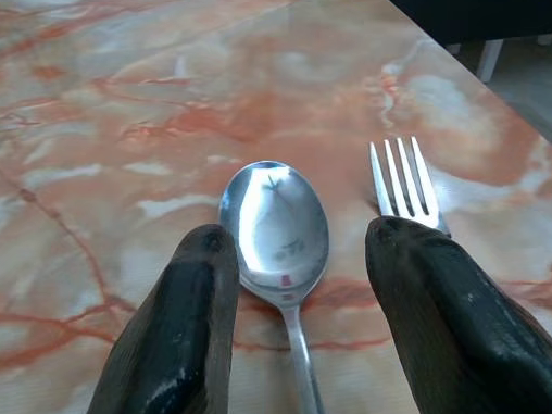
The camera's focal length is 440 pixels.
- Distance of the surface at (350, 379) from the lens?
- Approximately 0.129 meters.
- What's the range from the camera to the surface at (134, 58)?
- Approximately 0.293 meters.
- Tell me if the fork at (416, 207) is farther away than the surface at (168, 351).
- Yes.
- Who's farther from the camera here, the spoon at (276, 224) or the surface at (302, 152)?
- The surface at (302, 152).
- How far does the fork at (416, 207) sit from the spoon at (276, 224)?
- Approximately 0.060 meters.
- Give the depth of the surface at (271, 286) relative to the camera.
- Approximately 0.145 meters.
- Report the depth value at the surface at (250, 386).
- Approximately 0.128 meters.
